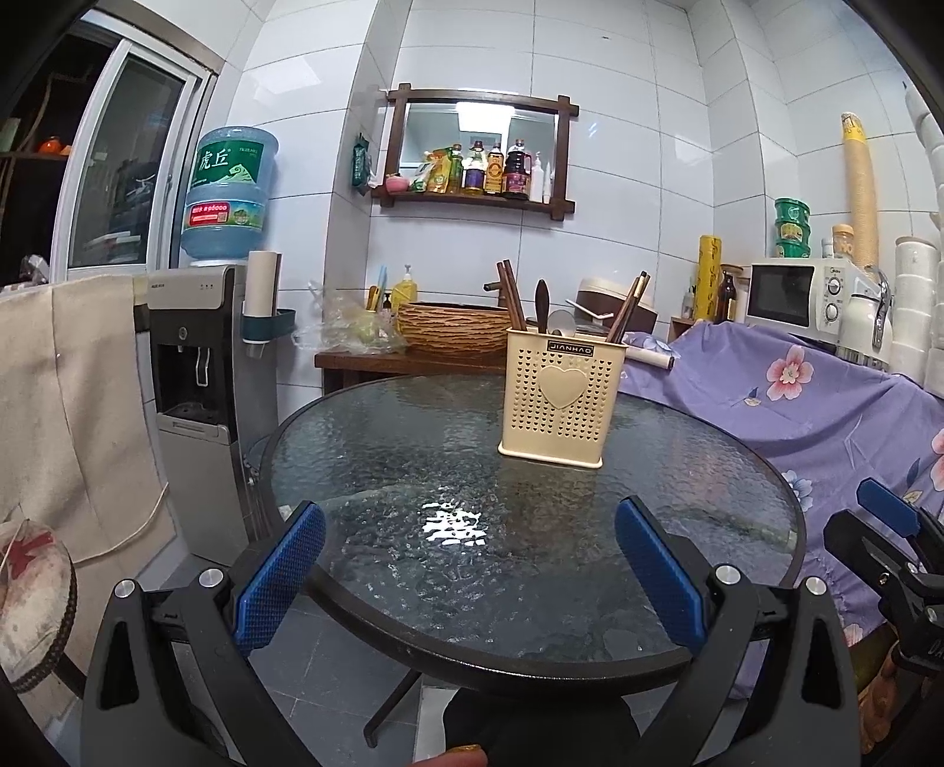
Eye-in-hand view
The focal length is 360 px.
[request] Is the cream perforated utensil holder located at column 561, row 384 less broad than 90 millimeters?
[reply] no
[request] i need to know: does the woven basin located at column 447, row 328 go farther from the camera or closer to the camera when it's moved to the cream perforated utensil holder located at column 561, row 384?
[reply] closer
